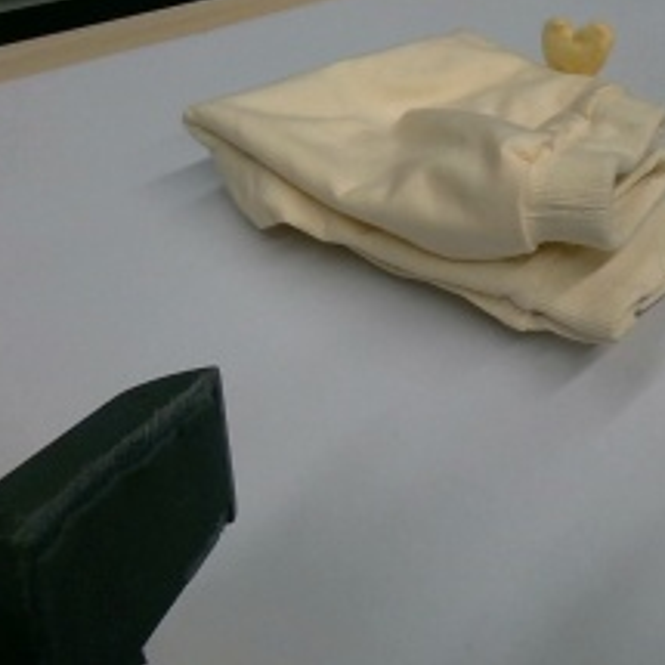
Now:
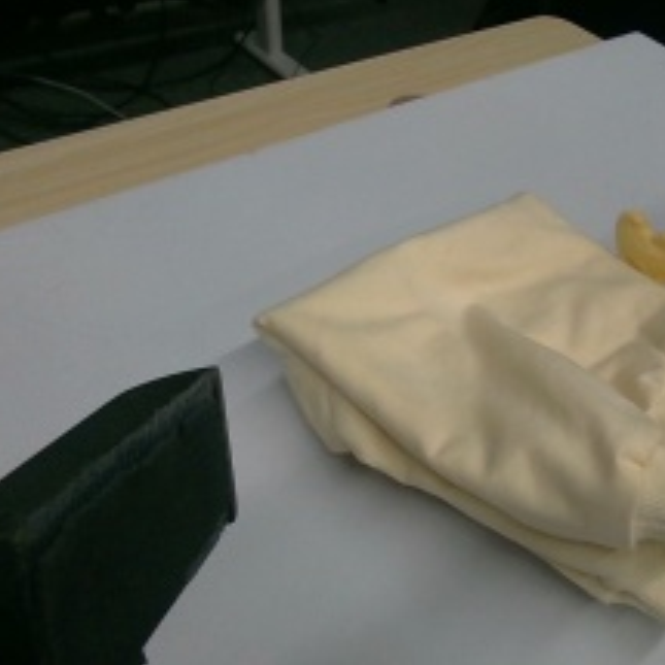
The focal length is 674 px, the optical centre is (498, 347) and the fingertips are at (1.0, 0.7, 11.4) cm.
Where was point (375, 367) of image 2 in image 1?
[294, 140]
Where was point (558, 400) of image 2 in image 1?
[457, 132]
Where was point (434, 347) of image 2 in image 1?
[359, 139]
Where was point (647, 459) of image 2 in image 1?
[535, 156]
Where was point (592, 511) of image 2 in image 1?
[484, 209]
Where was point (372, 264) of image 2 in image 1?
[301, 77]
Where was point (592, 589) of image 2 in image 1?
[506, 316]
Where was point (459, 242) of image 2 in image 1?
[389, 63]
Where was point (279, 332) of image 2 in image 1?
[204, 121]
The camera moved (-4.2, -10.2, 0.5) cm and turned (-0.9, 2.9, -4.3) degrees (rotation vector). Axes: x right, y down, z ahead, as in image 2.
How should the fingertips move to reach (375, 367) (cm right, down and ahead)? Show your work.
Match in image 1: (294, 140)
Lens distortion: small
Without the rotation = (294, 140) rotated by (0.9, -2.9, 4.3) degrees = (272, 109)
Disparity in y = 109 - 367 = -258 px
Pixels from centre = 109 - 347 = -238 px
Depth = (focal length · move down - pixels from centre · move ahead) / disparity = (674 · (-10.2) - (-238) · 0.5) / (-258) = (-6874.8 - (-119)) / (-258) = -6755.8 / (-258) = 26.2 cm
Right of the camera = (x - centre x) · depth / focal length = (375 - 498) · 26.2 / 674 = -4.8 cm
Down from the camera = (y - centre y) · depth / focal length = (367 - 347) · 26.2 / 674 = 0.8 cm
From the fingertips = (right, down, depth) - fingertips = (-4.8, 0.8, 26.2) - (1.0, 0.7, 11.4) = (-5.8, 0.1, 14.8) cm
Between the fingers? no
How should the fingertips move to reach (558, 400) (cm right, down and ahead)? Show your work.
Match in image 1: (457, 132)
Lens distortion: small
Without the rotation = (457, 132) rotated by (0.9, -2.9, 4.3) degrees = (439, 116)
Disparity in y = 116 - 400 = -284 px
Pixels from centre = 116 - 347 = -231 px
Depth = (focal length · move down - pixels from centre · move ahead) / disparity = (674 · (-10.2) - (-231) · 0.5) / (-284) = (-6874.8 - (-115.5)) / (-284) = -6759.3 / (-284) = 23.8 cm
Right of the camera = (x - centre x) · depth / focal length = (558 - 498) · 23.8 / 674 = 2.1 cm
Down from the camera = (y - centre y) · depth / focal length = (400 - 347) · 23.8 / 674 = 1.9 cm
From the fingertips = (right, down, depth) - fingertips = (2.1, 1.9, 23.8) - (1.0, 0.7, 11.4) = (1.1, 1.2, 12.4) cm
Between the fingers? no
